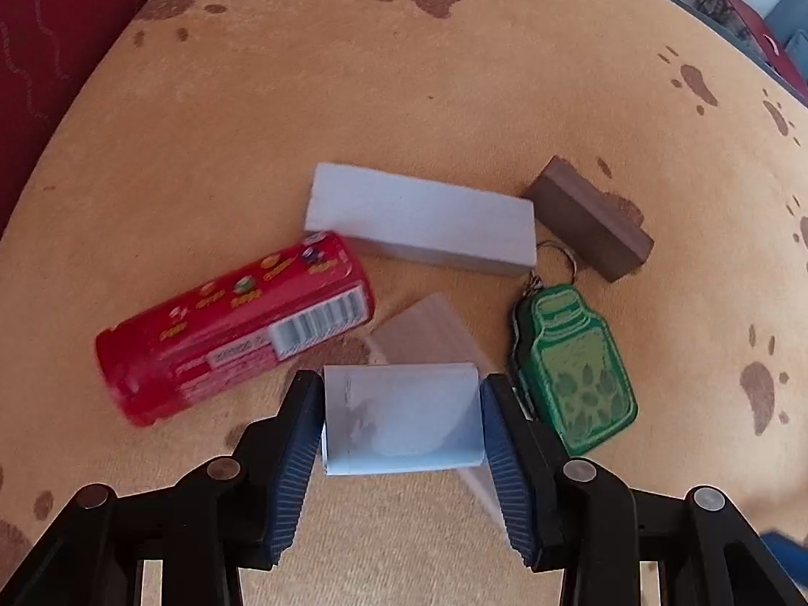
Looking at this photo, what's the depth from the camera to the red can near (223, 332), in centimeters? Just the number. 13
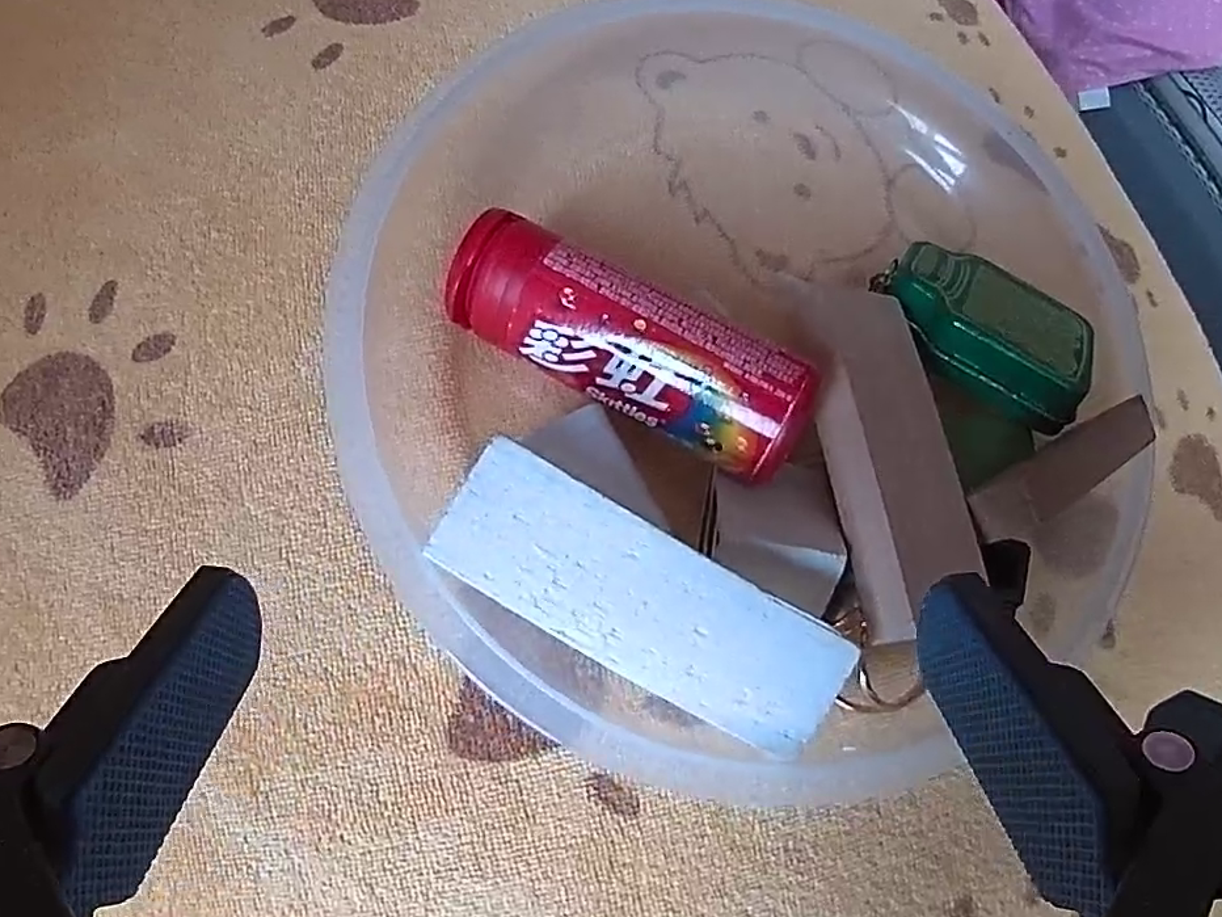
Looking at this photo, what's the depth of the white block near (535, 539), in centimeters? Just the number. 16
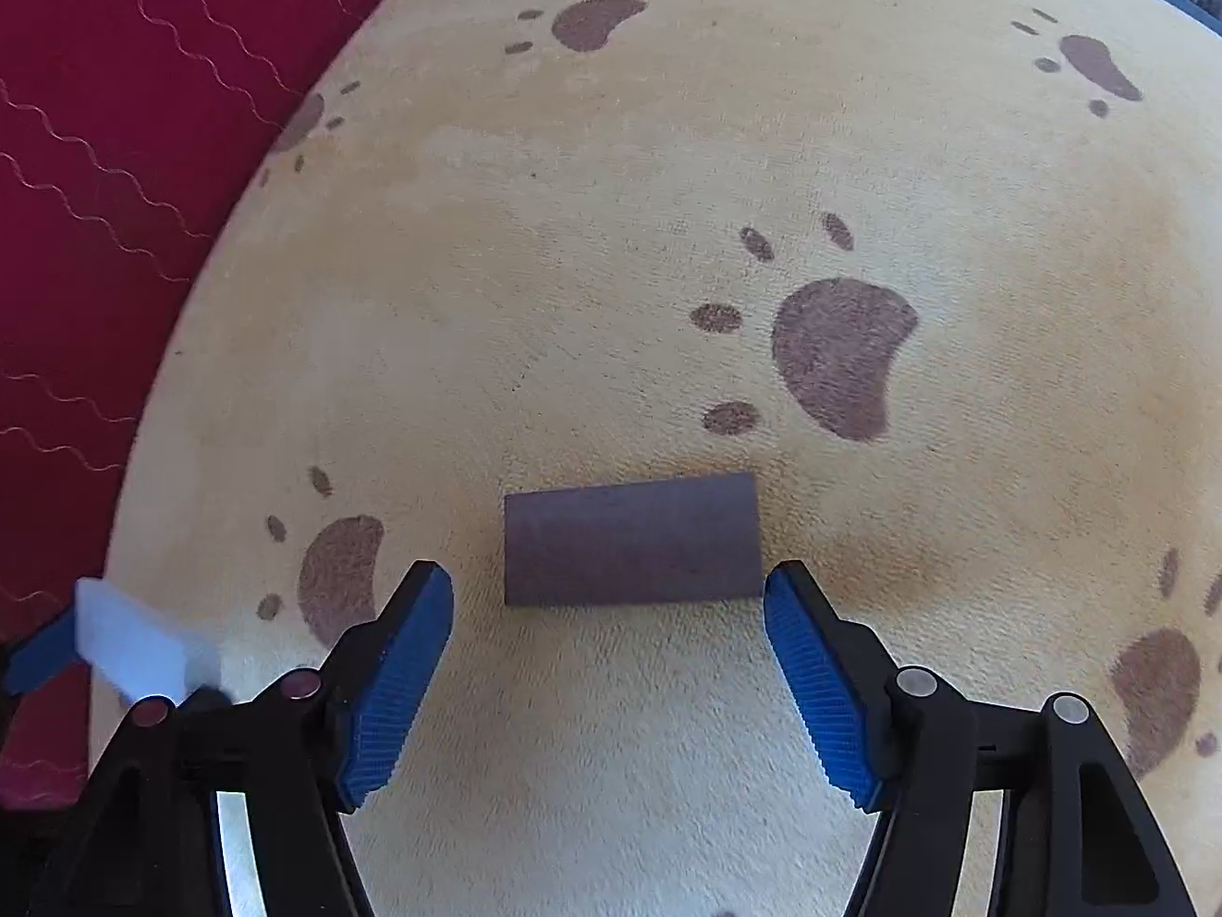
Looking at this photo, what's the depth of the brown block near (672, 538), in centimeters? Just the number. 13
